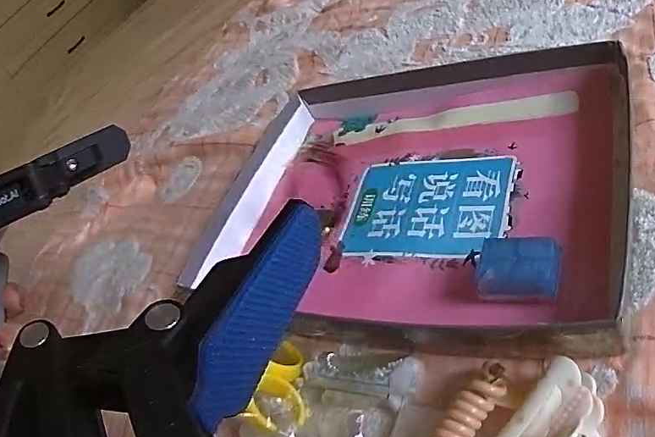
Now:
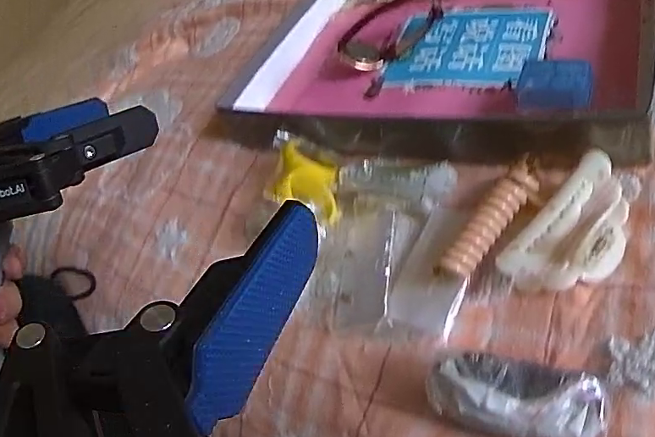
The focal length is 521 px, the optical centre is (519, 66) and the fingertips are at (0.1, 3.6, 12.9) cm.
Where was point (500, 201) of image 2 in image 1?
[464, 415]
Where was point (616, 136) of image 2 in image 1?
[586, 338]
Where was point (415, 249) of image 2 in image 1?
out of view
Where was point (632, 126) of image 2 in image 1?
[602, 331]
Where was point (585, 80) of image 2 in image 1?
[550, 266]
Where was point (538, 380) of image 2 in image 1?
out of view
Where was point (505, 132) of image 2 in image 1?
[468, 333]
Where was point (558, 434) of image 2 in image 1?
out of view
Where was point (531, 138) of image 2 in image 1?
[495, 341]
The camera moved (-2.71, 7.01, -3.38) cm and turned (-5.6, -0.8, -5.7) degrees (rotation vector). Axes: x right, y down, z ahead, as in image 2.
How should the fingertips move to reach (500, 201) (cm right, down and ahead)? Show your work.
Match in image 1: (464, 415)
Lens distortion: too large to triangulate
Estimated depth ≈ 24.6 cm
Right of the camera ≈ -0.9 cm
Down from the camera ≈ 6.6 cm
From the fingertips = (right, down, depth) - fingertips = (-0.9, 6.6, 24.6) - (0.1, 3.6, 12.9) = (-1.0, 3.0, 11.7) cm
Is that point where the fingertips would close? no
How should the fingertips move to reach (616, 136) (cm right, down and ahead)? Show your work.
Match in image 1: (586, 338)
Lens distortion: too large to triangulate
Estimated depth ≈ 25.8 cm
Right of the camera = (x - centre x) * depth / focal length = (616 - 519) * 25.8 / 521 = 4.8 cm
Down from the camera = (y - centre y) * depth / focal length = (136 - 66) * 25.8 / 521 = 3.5 cm
From the fingertips = (right, down, depth) - fingertips = (4.8, 3.5, 25.8) - (0.1, 3.6, 12.9) = (4.7, -0.1, 12.9) cm
Is that point where the fingertips would close? no
